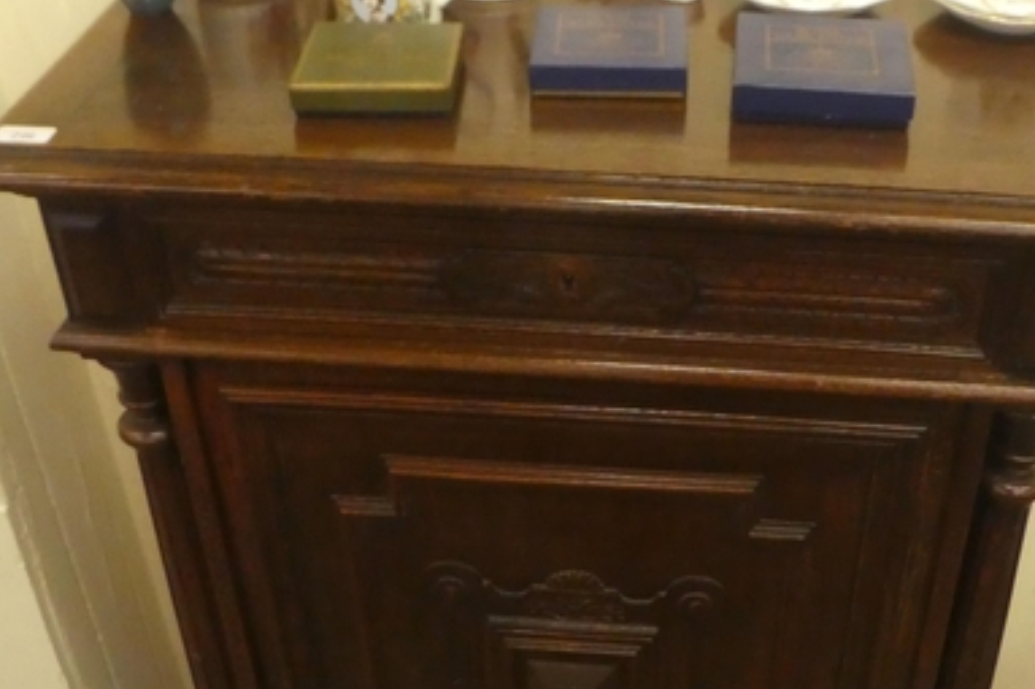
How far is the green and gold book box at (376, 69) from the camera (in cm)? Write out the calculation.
Endpoints: (294, 67), (461, 69)
Real span ≈ 10.6 cm
Apparent span = √((461 - 294)² + (69 - 67)²) = 167 px
Focal length ≈ 1340 px
Depth = focal length · real span / apparent span = 1340 · 10.6 / 167 = 85.1 cm
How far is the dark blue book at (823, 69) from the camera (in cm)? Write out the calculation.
Endpoints: (734, 65), (914, 74)
Real span ≈ 11.3 cm
Apparent span = √((914 - 734)² + (74 - 65)²) = 180 px
Depth = focal length · real span / apparent span = 1340 · 11.3 / 180 = 84.1 cm
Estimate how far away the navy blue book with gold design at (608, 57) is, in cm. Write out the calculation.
Endpoints: (530, 51), (688, 51)
Real span ≈ 10.3 cm
Apparent span = 688 - 530 = 158 px
Depth = focal length · real span / apparent span = 1340 · 10.3 / 158 = 87.4 cm
